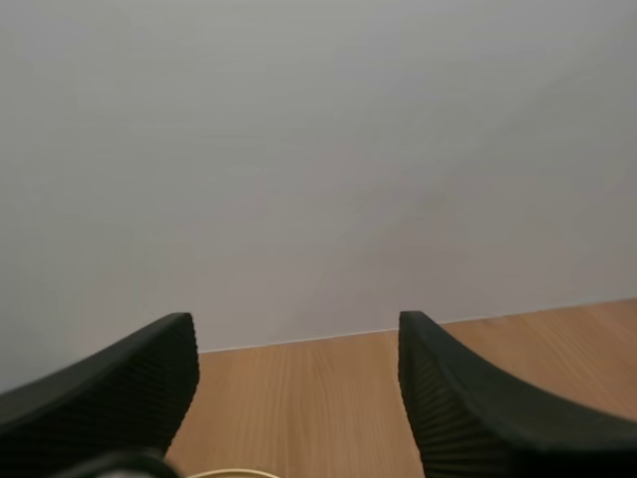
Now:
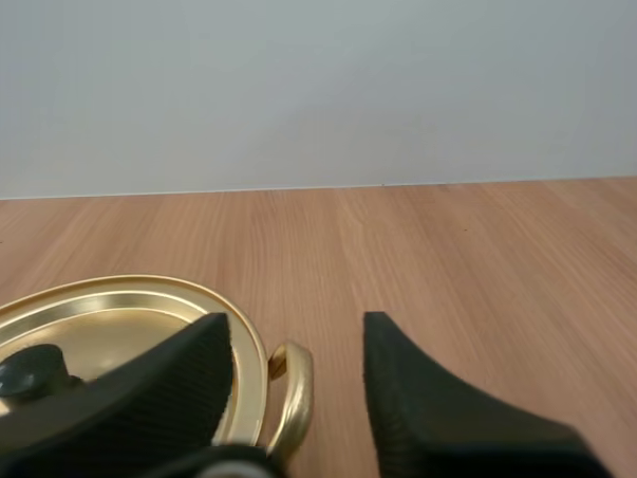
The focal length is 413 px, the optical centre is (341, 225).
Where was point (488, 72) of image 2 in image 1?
[514, 221]
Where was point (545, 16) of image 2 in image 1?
[558, 171]
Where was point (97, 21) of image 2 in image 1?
[182, 222]
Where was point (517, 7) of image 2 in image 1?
[530, 168]
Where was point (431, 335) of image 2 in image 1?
out of view
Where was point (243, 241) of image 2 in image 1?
[308, 400]
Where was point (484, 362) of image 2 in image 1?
out of view
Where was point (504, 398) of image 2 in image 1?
out of view
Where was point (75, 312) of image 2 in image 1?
out of view
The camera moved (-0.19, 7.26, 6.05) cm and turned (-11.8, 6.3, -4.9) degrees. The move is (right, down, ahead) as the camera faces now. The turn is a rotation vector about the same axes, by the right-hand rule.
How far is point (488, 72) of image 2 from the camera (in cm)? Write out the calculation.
Match in image 1: (514, 221)
Lens distortion: small
Without the rotation = (514, 221) rotated by (11.8, -6.3, 4.9) degrees = (469, 149)
Shift in y = 149 - 72 = 77 px
Pixels from centre = 149 - 225 = -76 px
Depth = (focal length * move down - pixels from centre * move ahead) / shift = (413 * 7.26 - (-76) * 6.05) / 77 = (2998.38 - (-459.8)) / 77 = 3458.18 / 77 = 44.9 cm
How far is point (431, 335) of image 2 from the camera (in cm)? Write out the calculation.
Match in image 1: out of view, so can't triangulate
Depth by eye ≈ 30.1 cm
